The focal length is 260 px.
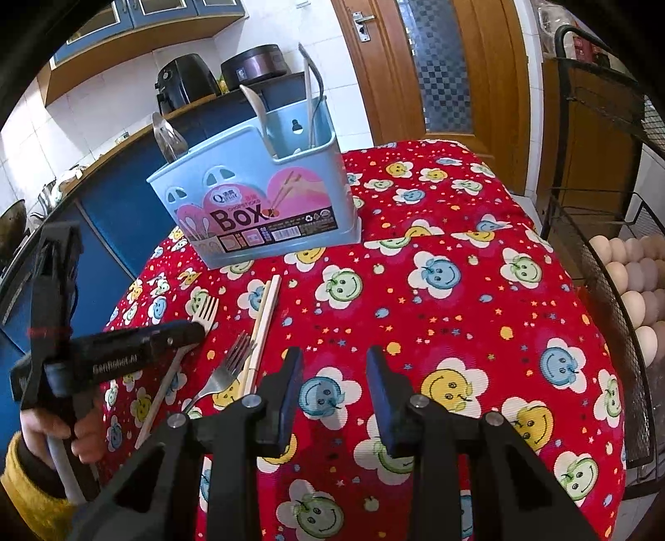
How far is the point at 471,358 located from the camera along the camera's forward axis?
0.413 feet

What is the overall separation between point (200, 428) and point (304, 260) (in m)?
0.17

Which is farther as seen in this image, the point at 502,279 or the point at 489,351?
the point at 502,279

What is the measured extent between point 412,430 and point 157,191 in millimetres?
275

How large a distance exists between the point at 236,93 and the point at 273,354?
97.2cm

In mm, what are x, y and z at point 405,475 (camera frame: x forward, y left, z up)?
(98, -36, -92)

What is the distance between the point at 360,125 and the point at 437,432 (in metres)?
1.43

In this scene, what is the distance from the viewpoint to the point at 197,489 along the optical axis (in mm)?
50

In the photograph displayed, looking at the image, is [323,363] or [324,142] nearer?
[323,363]

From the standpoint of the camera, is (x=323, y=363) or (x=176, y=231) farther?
(x=176, y=231)

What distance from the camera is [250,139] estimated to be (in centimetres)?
15.6

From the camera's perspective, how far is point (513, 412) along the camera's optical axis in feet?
0.32

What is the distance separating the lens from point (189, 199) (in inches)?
7.85

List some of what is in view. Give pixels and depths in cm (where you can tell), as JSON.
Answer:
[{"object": "table", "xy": [478, 333], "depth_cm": 13.4}, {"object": "wooden door", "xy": [416, 63]}, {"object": "chopsticks", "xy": [264, 316], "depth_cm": 19.1}]

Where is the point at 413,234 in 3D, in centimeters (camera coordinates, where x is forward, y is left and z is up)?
(22.5, -7.4, 5.1)

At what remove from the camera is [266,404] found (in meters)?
0.08

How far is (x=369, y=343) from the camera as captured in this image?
15.6 cm

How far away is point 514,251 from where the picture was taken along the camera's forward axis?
163 mm
